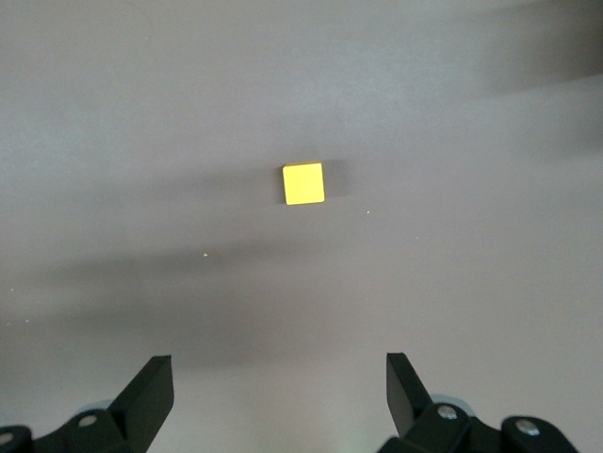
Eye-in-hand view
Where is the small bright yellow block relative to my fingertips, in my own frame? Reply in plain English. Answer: To bring the fingertips to the small bright yellow block, the gripper must move 2 cm to the right, 8 cm up and 31 cm forward.
